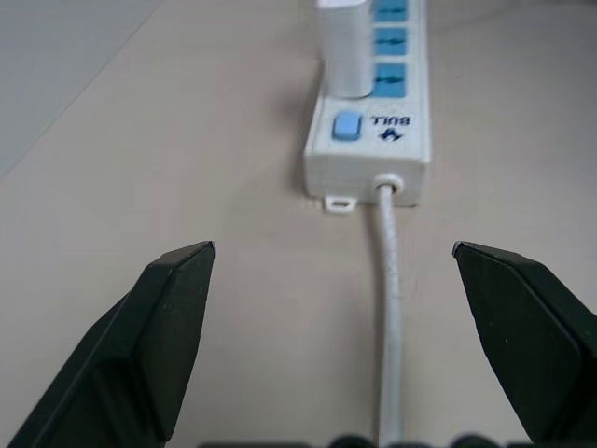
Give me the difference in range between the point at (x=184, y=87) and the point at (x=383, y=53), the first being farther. Something like 62 mm.
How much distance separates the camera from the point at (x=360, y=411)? It's 138 mm away.
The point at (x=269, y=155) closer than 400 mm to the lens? yes
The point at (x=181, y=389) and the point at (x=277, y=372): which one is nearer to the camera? The point at (x=181, y=389), I think.
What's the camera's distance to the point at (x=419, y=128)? Its depth is about 172 mm.
